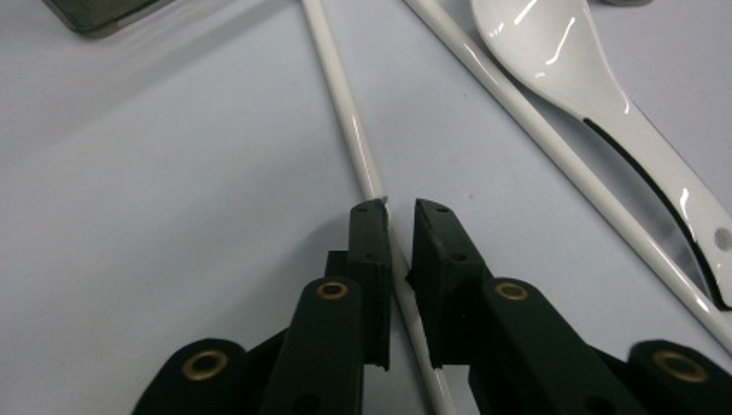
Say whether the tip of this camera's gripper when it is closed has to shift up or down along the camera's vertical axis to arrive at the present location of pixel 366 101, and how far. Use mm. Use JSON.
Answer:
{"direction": "up", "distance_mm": 46}

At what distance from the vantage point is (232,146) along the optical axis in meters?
0.128

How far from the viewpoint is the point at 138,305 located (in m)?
0.111

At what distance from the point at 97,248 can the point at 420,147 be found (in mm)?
108

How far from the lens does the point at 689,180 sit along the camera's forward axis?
0.125m

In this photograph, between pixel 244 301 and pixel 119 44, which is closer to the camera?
pixel 244 301

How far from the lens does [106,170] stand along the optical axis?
0.408ft

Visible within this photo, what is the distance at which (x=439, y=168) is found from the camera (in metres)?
0.126

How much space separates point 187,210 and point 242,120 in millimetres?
36

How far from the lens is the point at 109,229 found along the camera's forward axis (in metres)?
0.118

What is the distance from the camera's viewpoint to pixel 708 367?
5.5cm

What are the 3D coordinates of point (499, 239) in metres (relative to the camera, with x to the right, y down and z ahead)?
(0.042, 0.010, 0.118)

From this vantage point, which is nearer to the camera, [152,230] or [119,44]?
[152,230]

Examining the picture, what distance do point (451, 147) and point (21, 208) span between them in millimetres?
142

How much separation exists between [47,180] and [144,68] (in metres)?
0.051

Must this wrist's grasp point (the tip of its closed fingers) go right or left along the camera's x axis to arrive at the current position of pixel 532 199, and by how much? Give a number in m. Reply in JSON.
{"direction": "right", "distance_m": 0.045}

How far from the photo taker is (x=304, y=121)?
0.131 m

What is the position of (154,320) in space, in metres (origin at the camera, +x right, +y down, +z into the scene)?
(-0.062, 0.033, 0.110)

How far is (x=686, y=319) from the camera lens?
0.366ft

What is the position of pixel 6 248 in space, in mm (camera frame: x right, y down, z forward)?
(-112, 13, 116)

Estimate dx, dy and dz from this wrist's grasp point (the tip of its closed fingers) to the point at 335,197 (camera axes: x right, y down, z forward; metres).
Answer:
(-0.019, -0.011, 0.009)

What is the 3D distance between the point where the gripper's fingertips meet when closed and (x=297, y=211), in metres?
0.033

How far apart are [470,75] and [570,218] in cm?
6.2

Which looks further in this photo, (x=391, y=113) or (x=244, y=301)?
(x=391, y=113)

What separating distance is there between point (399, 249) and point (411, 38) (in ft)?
0.286
